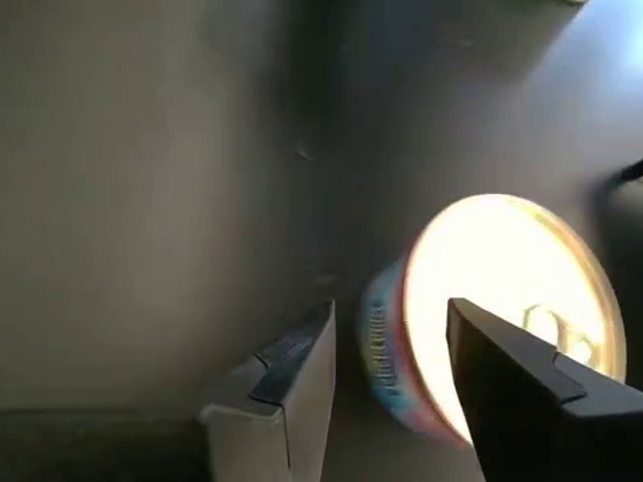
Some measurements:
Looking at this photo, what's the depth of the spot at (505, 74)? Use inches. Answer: Approximately 9.3in.
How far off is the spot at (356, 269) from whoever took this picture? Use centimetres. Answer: About 16.8cm.
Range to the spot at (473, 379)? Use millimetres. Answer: 85mm from the camera.
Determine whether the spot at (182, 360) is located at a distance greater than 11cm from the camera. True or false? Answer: True
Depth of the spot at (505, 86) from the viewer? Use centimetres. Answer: Maybe 23.3cm.
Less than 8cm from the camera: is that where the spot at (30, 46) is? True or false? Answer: False
